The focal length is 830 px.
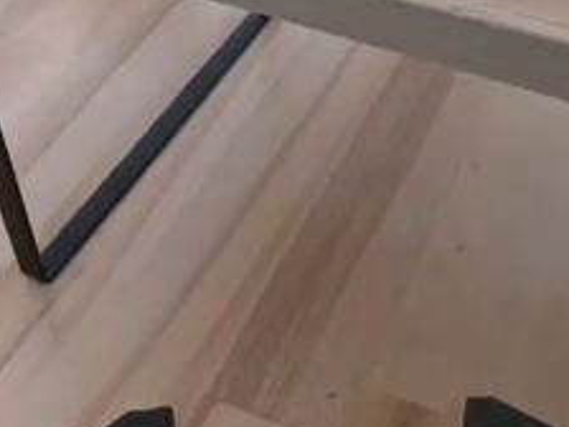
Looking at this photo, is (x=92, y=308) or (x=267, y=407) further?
(x=92, y=308)

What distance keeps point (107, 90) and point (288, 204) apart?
10.6 centimetres

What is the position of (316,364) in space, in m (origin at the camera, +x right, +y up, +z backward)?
(0.010, -0.051, -0.274)

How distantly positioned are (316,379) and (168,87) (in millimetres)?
165

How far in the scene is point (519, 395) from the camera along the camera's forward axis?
0.881ft

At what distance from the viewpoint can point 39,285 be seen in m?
0.295

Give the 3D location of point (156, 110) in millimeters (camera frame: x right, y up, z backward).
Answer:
(-56, 44, -363)

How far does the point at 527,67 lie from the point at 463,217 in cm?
17.1

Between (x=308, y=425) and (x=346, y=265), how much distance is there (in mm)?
69

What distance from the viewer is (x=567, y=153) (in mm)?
350

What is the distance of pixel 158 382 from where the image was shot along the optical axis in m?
0.268

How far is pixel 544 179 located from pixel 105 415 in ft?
0.649

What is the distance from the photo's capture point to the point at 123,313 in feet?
0.940

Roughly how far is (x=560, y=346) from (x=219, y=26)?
0.222 metres

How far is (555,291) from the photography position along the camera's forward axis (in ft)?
0.982

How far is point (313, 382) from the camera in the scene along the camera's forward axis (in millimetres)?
269

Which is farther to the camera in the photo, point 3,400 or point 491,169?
point 491,169

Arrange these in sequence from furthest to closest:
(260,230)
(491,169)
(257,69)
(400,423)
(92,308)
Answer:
(257,69)
(491,169)
(260,230)
(92,308)
(400,423)

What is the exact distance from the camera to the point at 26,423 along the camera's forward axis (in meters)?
0.255

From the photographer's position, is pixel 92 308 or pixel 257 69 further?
pixel 257 69

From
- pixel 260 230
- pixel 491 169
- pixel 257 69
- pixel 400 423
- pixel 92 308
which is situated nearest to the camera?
pixel 400 423

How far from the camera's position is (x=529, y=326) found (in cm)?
28.8

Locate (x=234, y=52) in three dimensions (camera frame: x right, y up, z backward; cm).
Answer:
(-2.4, 7.4, -39.4)
